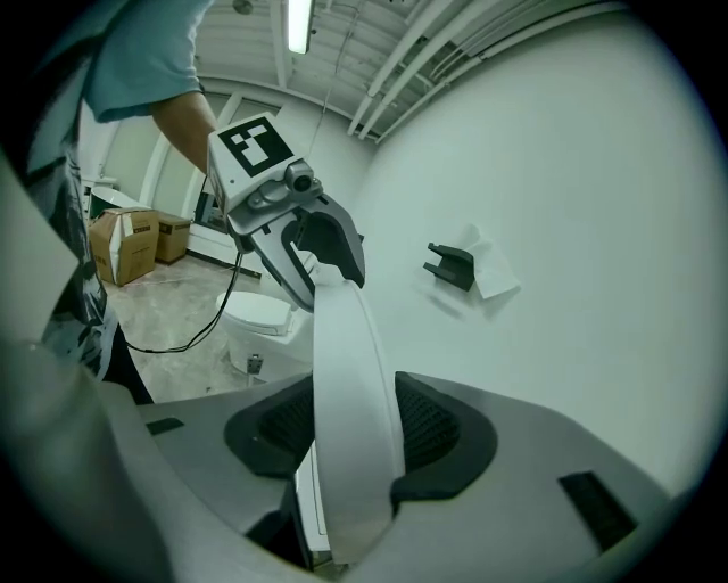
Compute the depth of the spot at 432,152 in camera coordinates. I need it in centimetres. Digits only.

82.1

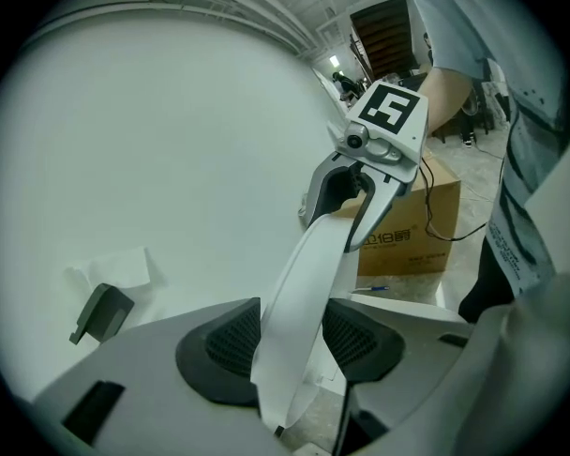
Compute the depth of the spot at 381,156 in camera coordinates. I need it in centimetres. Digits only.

12.7

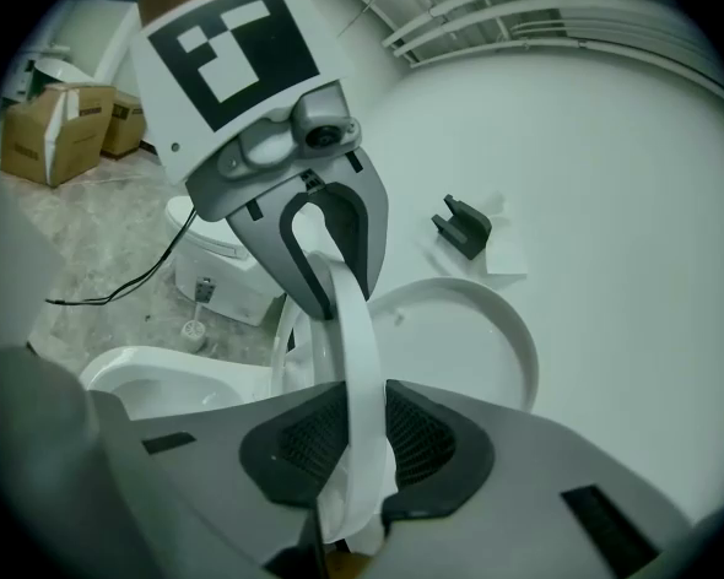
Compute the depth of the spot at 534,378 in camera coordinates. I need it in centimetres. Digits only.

17.4

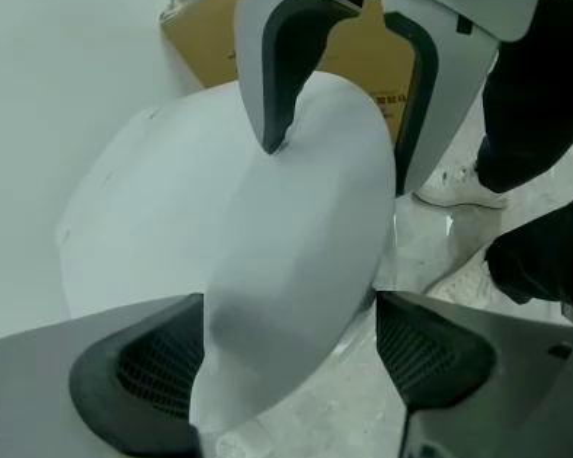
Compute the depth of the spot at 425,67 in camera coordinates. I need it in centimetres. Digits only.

7.8

